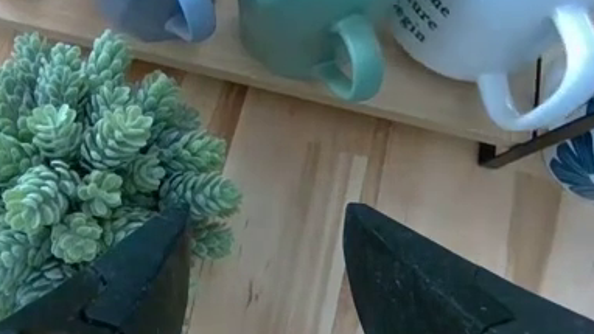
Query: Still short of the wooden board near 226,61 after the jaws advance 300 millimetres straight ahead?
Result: Nope
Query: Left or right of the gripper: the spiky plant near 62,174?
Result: Left
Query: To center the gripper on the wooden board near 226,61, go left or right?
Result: Left
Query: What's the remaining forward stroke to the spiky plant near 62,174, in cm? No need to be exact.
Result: Roughly 7 centimetres
